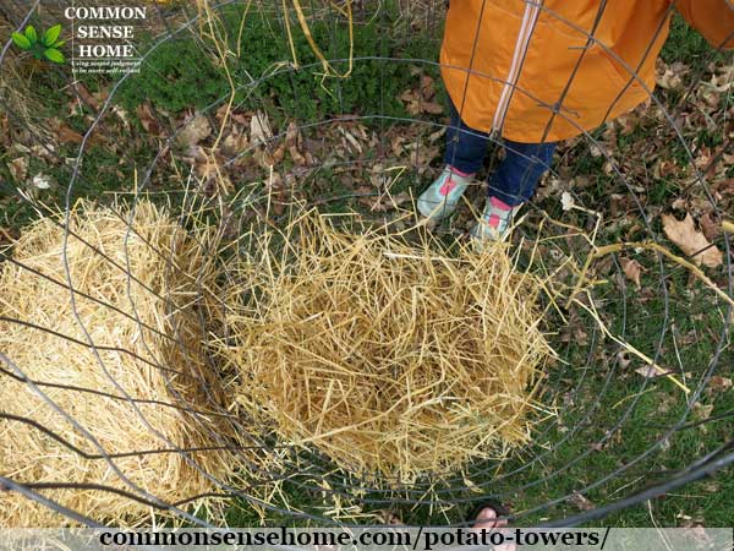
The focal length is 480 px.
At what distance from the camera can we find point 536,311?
1392 millimetres

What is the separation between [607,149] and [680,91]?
33 cm

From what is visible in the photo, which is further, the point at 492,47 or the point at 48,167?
the point at 48,167

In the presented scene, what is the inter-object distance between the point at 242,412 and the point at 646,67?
4.29 feet

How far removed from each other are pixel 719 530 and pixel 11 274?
2.23 metres

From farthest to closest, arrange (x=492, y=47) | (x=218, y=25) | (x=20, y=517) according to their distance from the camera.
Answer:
(x=218, y=25)
(x=20, y=517)
(x=492, y=47)

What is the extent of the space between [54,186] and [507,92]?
151cm

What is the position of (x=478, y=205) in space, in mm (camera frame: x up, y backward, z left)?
(233, -1607, -371)

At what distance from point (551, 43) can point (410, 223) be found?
701 mm

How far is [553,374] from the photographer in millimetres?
1478

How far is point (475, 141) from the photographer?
1.35 m

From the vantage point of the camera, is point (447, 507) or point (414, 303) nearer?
point (414, 303)

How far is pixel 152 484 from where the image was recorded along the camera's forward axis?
1249mm

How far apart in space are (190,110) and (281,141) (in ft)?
1.09

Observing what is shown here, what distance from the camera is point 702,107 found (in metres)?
1.63

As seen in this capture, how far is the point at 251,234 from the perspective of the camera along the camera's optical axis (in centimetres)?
140

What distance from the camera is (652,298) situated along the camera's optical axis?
152cm

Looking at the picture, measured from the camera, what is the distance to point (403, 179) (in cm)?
164

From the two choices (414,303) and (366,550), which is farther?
(366,550)

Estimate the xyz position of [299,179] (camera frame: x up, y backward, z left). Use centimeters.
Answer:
(32, -160, 22)

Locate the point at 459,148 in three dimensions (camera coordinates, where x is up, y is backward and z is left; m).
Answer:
(0.37, -1.41, -0.27)

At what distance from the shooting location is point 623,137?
1608mm

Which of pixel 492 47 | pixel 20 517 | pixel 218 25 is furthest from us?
pixel 218 25
